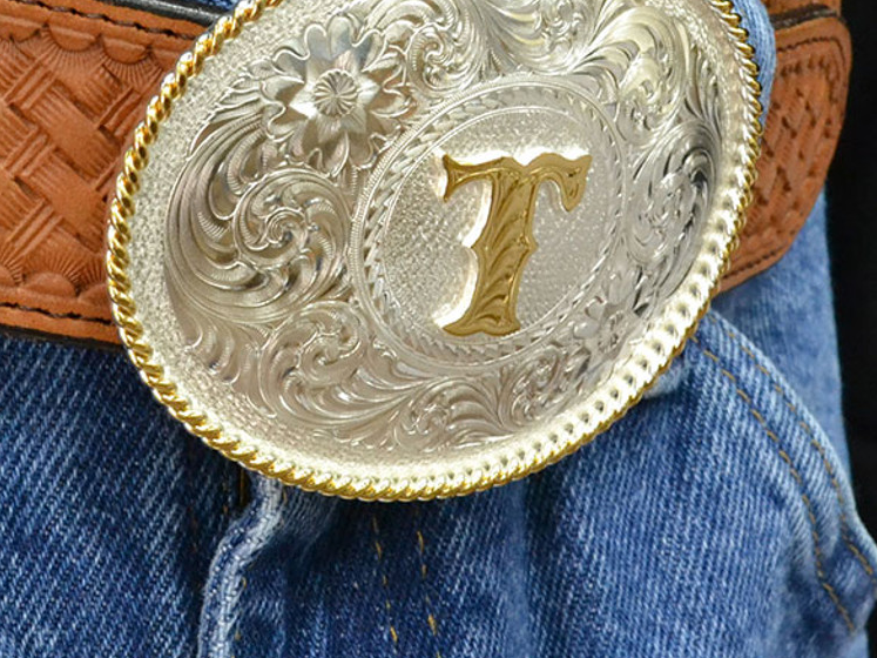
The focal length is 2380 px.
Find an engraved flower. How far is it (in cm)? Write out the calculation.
Pixel: (334, 95)
Edges: (326, 173), (343, 14)
Span in pixels = sqrt((343 - 326)**2 + (173 - 14)**2) = 160 px
Real span ~ 2.1 cm
Distance = focal length * real span / span in pixels = 2380 * 2.1 / 160 = 31.2 cm
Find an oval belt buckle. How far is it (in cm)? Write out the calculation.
Pixel: (434, 202)
Edges: (146, 374), (741, 26)
Span in pixels = sqrt((741 - 146)**2 + (374 - 26)**2) = 689 px
Real span ~ 9.7 cm
Distance = focal length * real span / span in pixels = 2380 * 9.7 / 689 = 33.5 cm
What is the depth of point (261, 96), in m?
0.317
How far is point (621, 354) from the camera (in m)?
0.362
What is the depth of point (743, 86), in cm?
36.3
